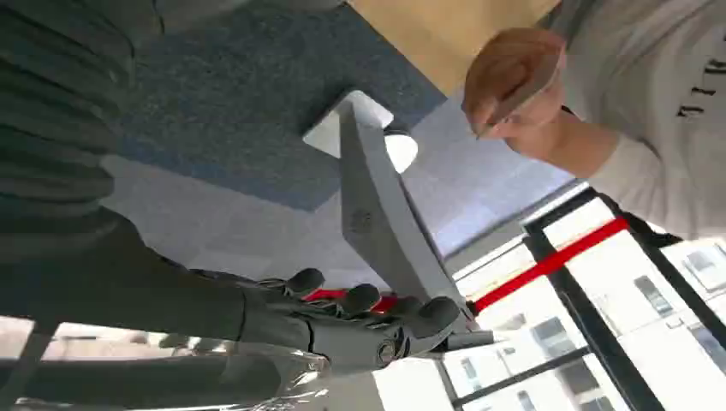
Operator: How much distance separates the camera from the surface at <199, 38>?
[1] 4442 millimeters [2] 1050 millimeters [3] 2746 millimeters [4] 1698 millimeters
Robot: [2] 1050 millimeters
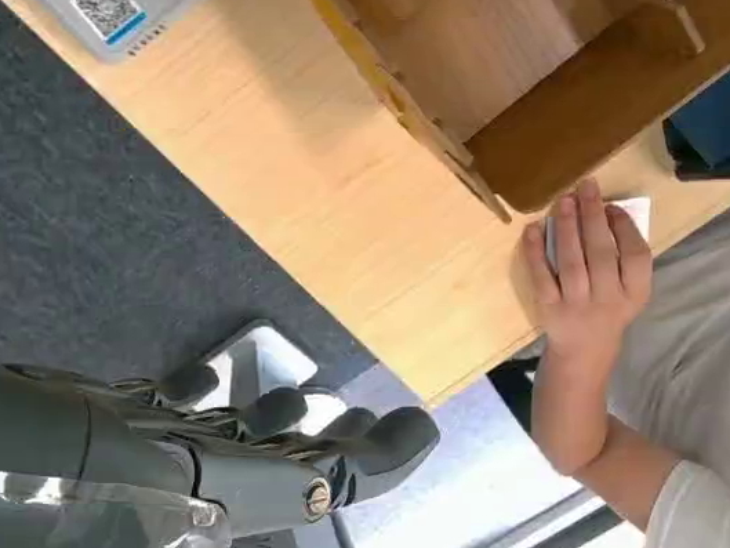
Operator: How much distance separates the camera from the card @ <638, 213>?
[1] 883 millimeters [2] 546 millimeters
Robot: [2] 546 millimeters
